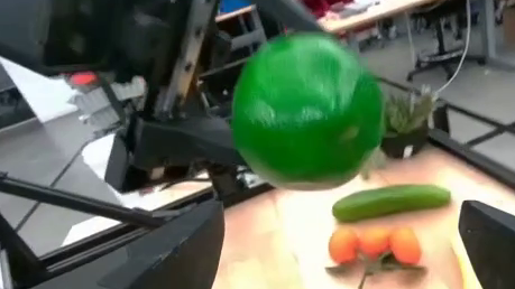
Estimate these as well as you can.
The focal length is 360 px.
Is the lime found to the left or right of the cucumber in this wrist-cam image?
Left

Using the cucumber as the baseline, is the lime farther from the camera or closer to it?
Closer

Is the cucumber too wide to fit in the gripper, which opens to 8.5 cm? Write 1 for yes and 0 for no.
0

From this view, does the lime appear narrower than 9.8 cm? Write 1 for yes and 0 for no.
1

